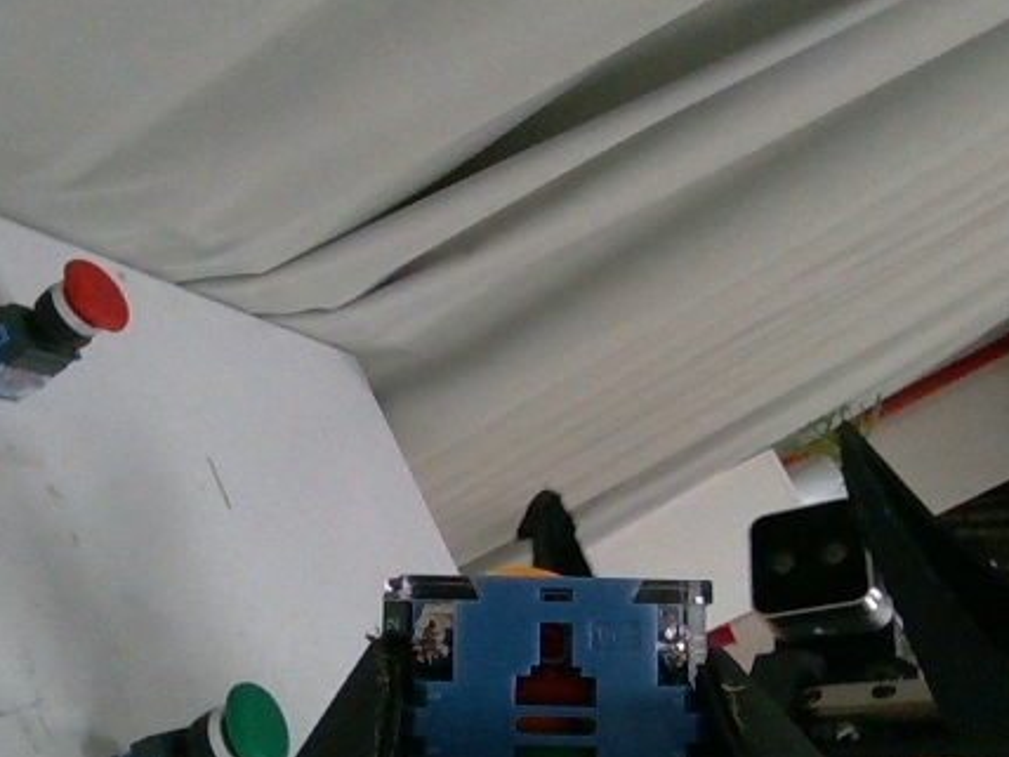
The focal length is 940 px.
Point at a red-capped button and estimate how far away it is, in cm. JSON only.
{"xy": [90, 291], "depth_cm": 43.7}
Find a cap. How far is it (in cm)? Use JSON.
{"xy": [253, 718], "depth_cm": 38.8}
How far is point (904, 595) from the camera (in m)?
0.219
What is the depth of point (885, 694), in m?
0.252
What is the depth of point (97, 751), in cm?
40.4
